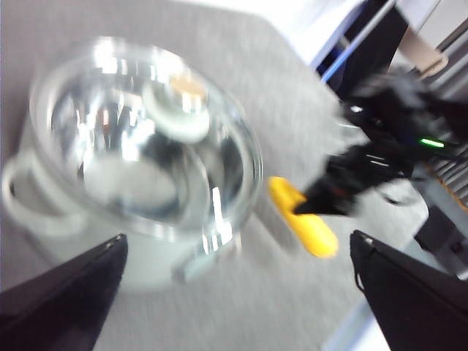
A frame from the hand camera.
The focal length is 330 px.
Align with the corn @ column 303, row 218: left or right? Tell me briefly.
My answer: right.

distance from camera to the corn @ column 303, row 218? Tell me briefly.
That's 47.5 centimeters.

